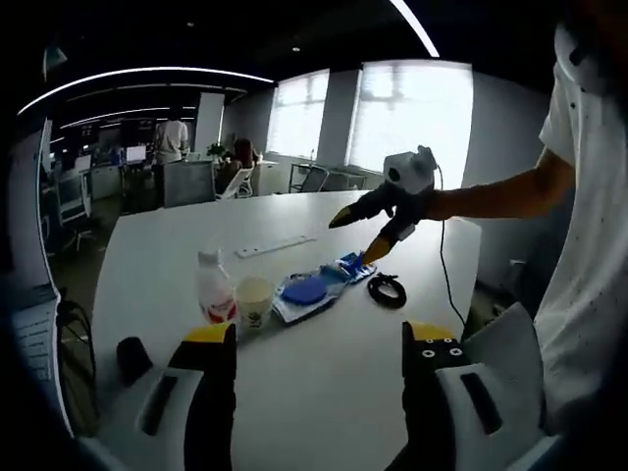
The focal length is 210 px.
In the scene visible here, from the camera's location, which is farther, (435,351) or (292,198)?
(292,198)

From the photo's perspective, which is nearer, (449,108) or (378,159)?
(449,108)

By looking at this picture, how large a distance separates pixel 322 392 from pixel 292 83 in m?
4.75

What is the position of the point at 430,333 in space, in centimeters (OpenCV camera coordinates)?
(5.5, 4.9, 8.4)

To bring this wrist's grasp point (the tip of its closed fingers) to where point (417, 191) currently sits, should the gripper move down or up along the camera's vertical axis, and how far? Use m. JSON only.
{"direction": "up", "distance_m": 0.114}

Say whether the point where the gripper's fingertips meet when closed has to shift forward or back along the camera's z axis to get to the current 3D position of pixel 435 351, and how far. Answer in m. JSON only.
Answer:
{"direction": "back", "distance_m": 0.056}

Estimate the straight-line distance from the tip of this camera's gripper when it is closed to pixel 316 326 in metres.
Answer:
0.28

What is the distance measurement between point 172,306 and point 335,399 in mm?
357

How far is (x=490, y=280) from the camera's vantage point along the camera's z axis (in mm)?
1840

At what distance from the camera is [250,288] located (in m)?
0.33

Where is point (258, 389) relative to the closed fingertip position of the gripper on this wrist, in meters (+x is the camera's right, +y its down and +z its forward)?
(-0.087, 0.176, 0.106)

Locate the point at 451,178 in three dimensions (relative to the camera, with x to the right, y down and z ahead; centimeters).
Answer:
(157.7, -67.1, 204.1)

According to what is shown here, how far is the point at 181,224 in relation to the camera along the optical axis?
69.6cm

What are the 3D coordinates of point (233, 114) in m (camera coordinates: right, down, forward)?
(-2.673, -3.705, 5.212)

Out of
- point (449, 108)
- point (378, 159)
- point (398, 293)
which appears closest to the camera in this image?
point (398, 293)

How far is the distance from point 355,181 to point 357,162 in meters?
0.42

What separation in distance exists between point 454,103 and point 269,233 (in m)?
2.62

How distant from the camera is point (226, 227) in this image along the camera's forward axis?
0.73m

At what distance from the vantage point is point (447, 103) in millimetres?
1797

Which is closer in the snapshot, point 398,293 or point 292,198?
point 398,293

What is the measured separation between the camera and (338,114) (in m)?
2.92

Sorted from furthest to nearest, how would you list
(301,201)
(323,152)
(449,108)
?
(323,152)
(449,108)
(301,201)

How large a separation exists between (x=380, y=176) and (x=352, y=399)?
109.73 inches

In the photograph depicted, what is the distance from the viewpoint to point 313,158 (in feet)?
11.50

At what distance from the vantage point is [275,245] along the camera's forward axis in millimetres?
658

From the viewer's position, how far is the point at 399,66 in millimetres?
2057

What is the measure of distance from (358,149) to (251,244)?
272.9cm
